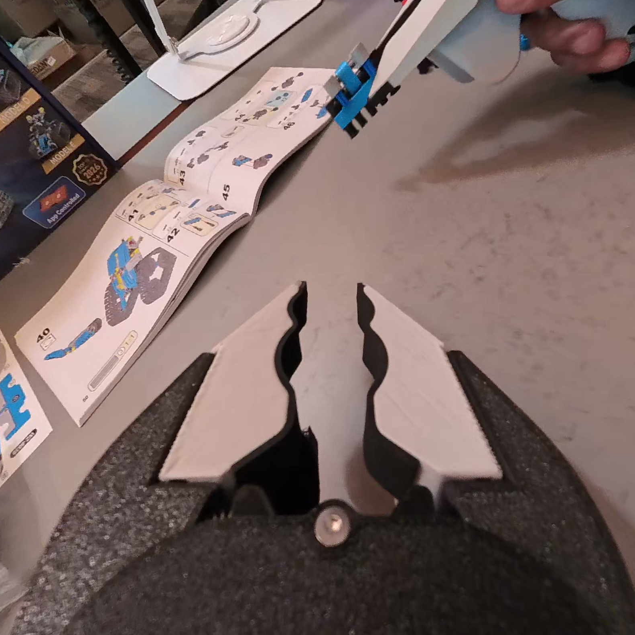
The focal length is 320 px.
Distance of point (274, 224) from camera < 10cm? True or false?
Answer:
False.
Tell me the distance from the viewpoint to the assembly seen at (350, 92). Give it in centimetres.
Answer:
Roughly 18.3cm.
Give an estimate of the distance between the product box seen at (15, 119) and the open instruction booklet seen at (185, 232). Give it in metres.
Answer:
Roughly 0.191m.
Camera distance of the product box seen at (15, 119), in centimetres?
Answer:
Roughly 29.0cm.
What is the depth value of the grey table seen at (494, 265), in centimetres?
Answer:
Roughly 17.3cm.
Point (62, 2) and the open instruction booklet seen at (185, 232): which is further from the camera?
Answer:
Point (62, 2).
